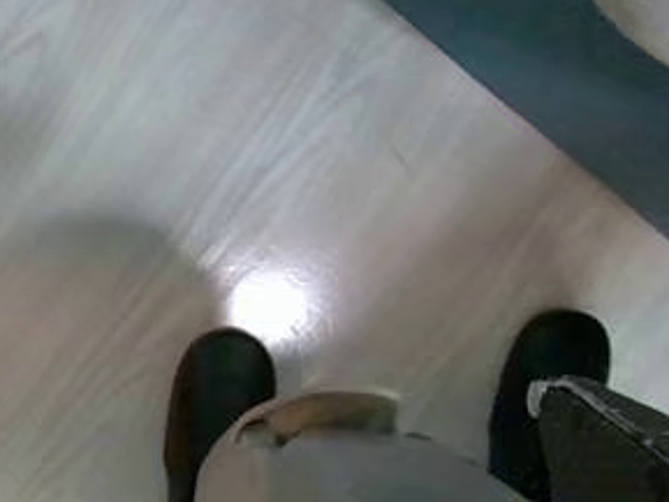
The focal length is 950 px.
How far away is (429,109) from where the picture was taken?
62.3 centimetres

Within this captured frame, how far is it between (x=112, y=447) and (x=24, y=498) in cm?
6.5

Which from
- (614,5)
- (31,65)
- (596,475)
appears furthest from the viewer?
(31,65)

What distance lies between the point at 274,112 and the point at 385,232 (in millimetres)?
105

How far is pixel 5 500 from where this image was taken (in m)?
0.566

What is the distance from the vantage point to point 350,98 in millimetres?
613

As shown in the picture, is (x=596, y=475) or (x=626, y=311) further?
(x=626, y=311)

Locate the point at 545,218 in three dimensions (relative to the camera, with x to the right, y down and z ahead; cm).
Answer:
(13.5, -2.0, 64.0)

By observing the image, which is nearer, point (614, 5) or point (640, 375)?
point (614, 5)

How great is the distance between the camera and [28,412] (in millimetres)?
570

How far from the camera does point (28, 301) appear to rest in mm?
571

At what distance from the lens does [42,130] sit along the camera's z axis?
0.571m

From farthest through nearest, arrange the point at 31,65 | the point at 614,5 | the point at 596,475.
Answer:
the point at 31,65 → the point at 614,5 → the point at 596,475

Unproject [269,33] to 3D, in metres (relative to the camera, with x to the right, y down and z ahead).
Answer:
(-0.042, -0.137, 0.603)

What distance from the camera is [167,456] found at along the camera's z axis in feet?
1.944

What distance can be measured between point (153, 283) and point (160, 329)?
30 millimetres

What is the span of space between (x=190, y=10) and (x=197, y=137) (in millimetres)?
80

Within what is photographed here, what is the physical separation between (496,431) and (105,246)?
283mm

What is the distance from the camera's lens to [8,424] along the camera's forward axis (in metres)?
0.568

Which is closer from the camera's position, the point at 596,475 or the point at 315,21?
the point at 596,475

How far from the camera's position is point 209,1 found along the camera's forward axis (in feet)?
1.954

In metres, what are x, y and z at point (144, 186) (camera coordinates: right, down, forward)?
(-0.120, -0.041, 0.584)

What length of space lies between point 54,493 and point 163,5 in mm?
317
